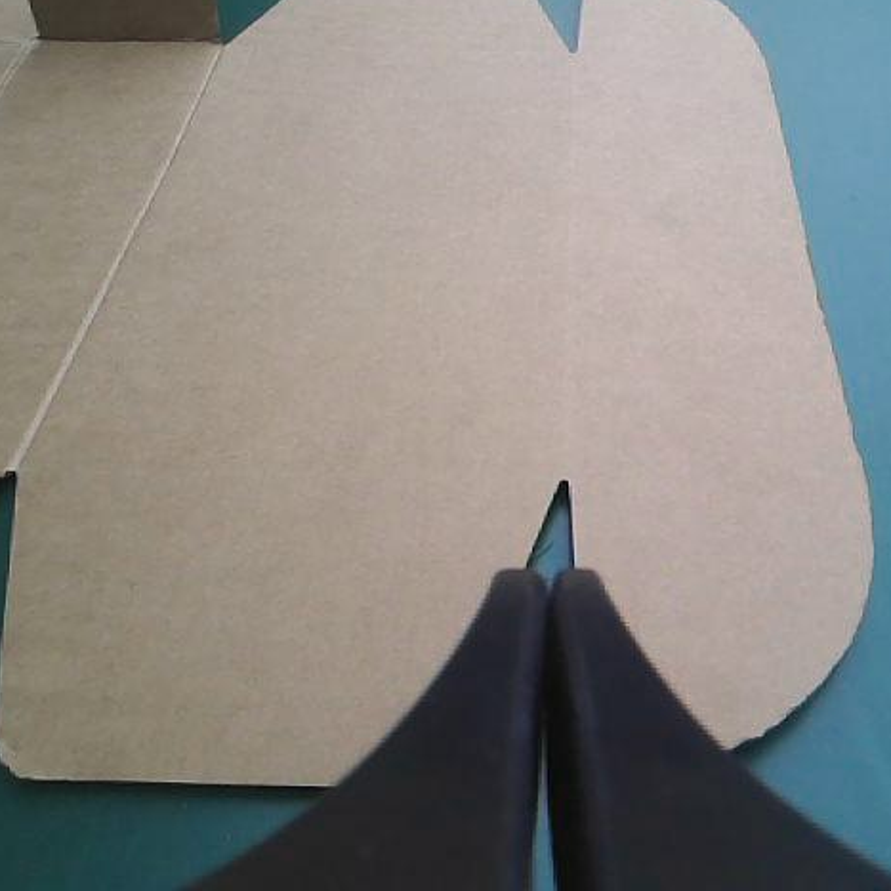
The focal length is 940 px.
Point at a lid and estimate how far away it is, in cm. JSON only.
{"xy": [462, 281], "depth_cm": 37.7}
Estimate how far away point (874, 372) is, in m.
0.351
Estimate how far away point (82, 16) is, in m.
0.467
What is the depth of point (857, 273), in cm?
38.7
